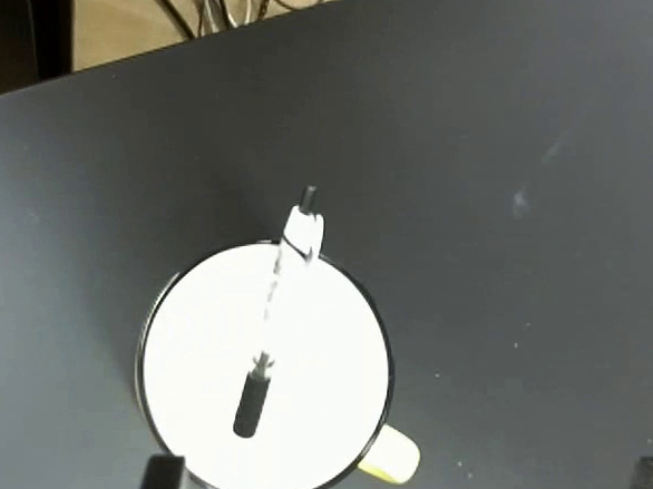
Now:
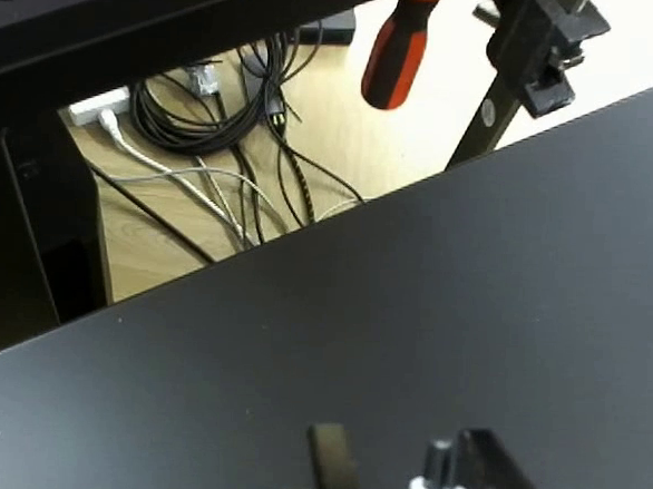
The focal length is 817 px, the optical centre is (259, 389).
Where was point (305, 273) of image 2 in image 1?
[249, 60]
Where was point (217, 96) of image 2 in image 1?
out of view
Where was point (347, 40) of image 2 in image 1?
out of view
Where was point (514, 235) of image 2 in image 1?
[403, 52]
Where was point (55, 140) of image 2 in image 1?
out of view
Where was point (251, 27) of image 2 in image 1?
out of view
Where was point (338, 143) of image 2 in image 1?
out of view
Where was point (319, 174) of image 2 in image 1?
out of view
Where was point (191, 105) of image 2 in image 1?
out of view
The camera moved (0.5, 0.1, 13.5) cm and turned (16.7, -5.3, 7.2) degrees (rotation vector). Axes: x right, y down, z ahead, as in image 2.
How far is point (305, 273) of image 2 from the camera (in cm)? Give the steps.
In image 1: (249, 60)
Lens distortion: small
Without the rotation = (249, 60) rotated by (-16.7, 5.3, -7.2) degrees = (299, 312)
Parallax in y = 312 − 273 = 39 px
Pixels from centre = 312 − 389 = -77 px
Depth = (focal length × move down − pixels from centre × move ahead) ÷ parallax = (817 × 0.1 − (-77) × 13.5) ÷ 39 = (81.7 − (-1039.5)) ÷ 39 = 1121.2 ÷ 39 = 28.7 cm
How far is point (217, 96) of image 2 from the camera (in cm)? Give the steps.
In image 1: out of view, so can't triangulate
Depth ≈ 118.9 cm
